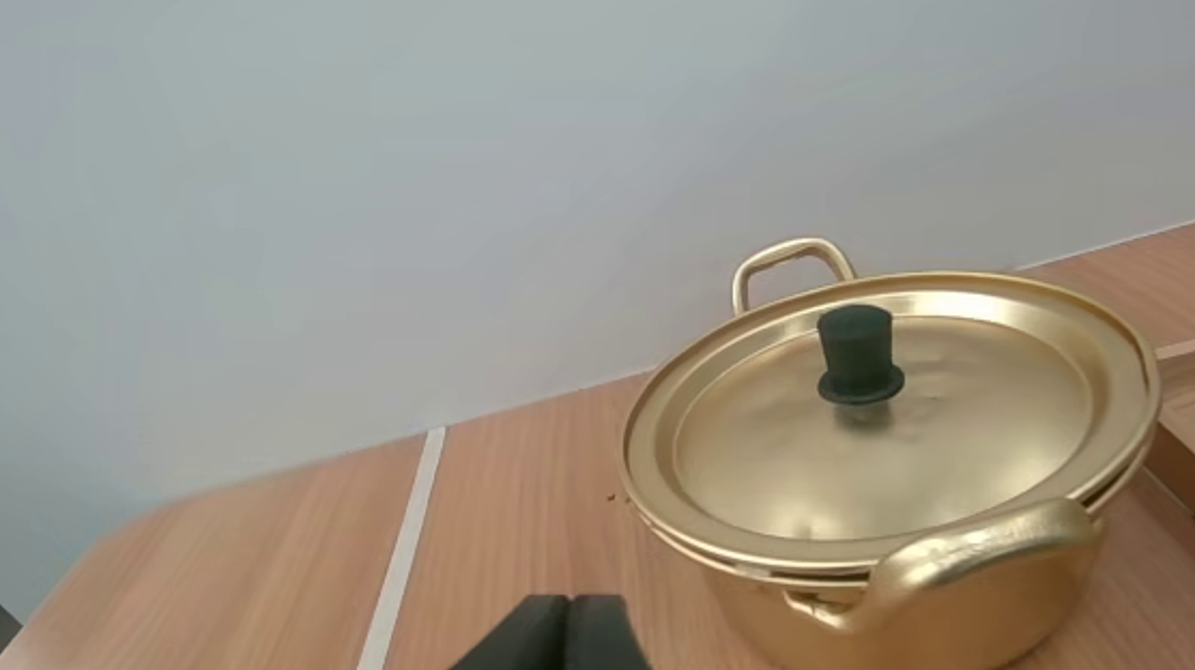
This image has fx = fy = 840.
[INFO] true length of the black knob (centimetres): 3.3
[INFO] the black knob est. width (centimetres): 2.0
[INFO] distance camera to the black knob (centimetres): 25.8
